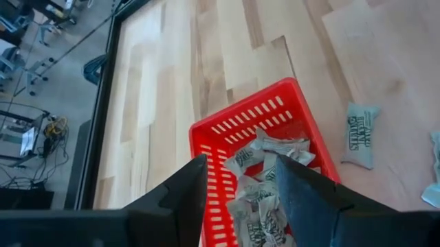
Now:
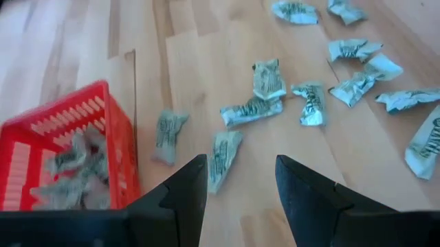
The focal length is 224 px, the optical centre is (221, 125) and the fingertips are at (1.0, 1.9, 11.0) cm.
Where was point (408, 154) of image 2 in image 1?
out of view
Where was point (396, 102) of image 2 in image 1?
out of view
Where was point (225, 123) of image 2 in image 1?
out of view
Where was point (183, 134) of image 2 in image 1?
[378, 132]
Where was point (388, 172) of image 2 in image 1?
out of view
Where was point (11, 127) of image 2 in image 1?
[196, 129]
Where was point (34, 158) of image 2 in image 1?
[214, 158]
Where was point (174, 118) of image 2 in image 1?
[367, 113]
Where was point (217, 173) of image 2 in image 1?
out of view
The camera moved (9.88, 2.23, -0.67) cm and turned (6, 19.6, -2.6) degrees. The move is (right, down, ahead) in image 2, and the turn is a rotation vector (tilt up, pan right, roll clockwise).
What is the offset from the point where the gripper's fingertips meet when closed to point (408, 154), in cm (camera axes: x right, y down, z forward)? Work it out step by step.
Same point in image 1: out of view, so can't triangulate
Estimated depth ~ 16.5 cm
Right of the camera = (x - centre x) * depth / focal length = (408 - 221) * 16.5 / 224 = 13.8 cm
Down from the camera = (y - centre y) * depth / focal length = (154 - 125) * 16.5 / 224 = 2.1 cm
Offset = (right, down, depth) - fingertips = (13.8, 2.1, 16.5) - (1.0, 1.9, 11.0) = (12.8, 0.2, 5.5) cm
Is that point where the fingertips would close? no
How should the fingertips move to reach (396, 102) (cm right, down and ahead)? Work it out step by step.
Same point in image 1: out of view, so can't triangulate
Estimated depth ~ 18.0 cm
Right of the camera = (x - centre x) * depth / focal length = (396 - 221) * 18.0 / 224 = 14.1 cm
Down from the camera = (y - centre y) * depth / focal length = (102 - 125) * 18.0 / 224 = -1.8 cm
Offset = (right, down, depth) - fingertips = (14.1, -1.8, 18.0) - (1.0, 1.9, 11.0) = (13.1, -3.7, 7.0) cm
Is that point where the fingertips would close? no
